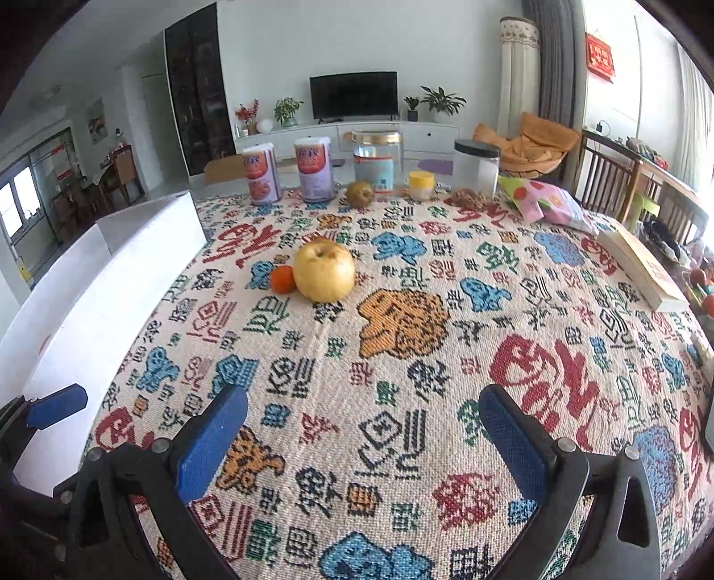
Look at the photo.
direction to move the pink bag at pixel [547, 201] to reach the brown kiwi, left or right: left
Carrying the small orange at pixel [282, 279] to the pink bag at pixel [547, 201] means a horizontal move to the right in the frame.
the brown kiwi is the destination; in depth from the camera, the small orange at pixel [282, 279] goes farther
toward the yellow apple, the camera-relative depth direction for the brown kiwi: closer
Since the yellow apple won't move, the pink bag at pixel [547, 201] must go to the left in the image to meet it.
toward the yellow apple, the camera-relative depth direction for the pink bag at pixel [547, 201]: closer
